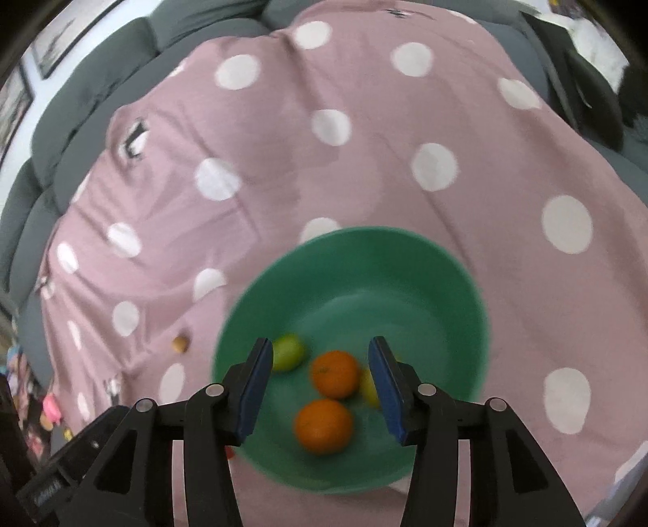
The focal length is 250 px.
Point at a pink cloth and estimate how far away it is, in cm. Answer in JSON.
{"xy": [283, 170], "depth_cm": 35.7}
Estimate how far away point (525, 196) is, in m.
0.212
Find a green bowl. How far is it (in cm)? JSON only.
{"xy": [364, 237], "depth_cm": 21.8}
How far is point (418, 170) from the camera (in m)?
0.304
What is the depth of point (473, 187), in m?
0.257
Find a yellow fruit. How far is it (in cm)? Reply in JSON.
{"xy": [367, 390], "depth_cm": 17.6}
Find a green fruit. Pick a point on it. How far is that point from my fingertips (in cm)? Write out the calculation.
Where the fingertips would meet: at (325, 346), depth ≈ 12.9 cm
Green fruit: at (288, 352), depth ≈ 22.5 cm
Ahead = object depth - fingertip depth = 22.5 - 12.9 = 9.6 cm
Right of the fingertips ≈ -3.3 cm
Down from the fingertips ≈ 3.3 cm
Total distance = sqrt(ahead^2 + right^2 + down^2) = sqrt(9.6^2 + (-3.3)^2 + 3.3^2) = 10.7 cm
